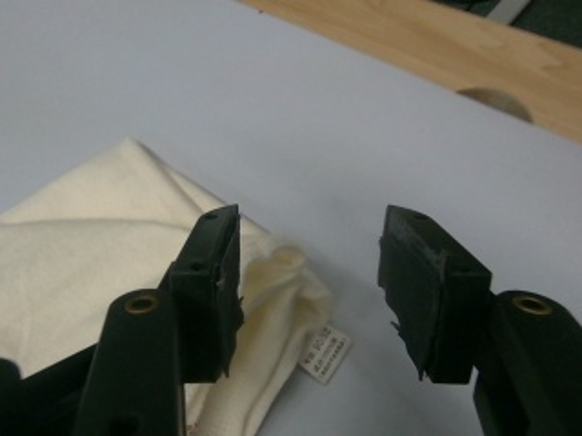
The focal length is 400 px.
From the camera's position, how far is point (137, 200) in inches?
7.21

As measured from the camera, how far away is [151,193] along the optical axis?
0.606 ft

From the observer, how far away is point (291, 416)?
13.6cm

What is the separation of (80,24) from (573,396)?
0.31m

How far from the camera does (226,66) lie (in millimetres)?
229

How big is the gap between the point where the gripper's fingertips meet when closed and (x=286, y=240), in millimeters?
57

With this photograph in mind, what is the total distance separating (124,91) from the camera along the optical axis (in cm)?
22.2

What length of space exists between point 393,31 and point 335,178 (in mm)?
149

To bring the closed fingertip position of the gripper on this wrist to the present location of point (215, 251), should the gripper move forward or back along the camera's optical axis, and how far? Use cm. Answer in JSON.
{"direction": "back", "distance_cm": 3.2}

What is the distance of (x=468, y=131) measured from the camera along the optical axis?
200mm

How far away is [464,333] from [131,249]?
13.6 centimetres

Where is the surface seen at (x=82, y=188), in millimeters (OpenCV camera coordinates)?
(-102, -15, 188)

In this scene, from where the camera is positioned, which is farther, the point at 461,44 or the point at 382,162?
the point at 461,44

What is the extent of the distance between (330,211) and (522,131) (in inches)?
4.21

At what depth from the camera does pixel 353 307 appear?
155 millimetres

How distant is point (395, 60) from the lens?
0.26 m

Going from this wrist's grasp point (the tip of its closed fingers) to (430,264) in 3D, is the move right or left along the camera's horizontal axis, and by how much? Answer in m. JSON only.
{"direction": "right", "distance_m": 0.023}

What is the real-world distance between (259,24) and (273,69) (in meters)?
0.04

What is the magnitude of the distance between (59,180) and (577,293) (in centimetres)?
23.3

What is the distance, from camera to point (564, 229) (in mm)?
170

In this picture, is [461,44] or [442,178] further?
[461,44]

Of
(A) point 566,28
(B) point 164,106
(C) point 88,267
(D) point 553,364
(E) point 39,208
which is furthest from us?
(A) point 566,28

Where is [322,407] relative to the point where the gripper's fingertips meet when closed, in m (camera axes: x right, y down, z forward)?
(0.008, 0.059, 0.024)

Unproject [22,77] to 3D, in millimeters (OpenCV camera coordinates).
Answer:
(-164, -86, 233)

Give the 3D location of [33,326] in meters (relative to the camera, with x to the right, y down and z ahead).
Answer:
(-0.101, 0.042, 0.149)

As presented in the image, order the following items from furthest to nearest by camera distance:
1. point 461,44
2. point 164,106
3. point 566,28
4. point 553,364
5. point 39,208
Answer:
1. point 566,28
2. point 461,44
3. point 164,106
4. point 39,208
5. point 553,364

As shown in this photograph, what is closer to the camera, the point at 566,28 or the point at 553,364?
the point at 553,364
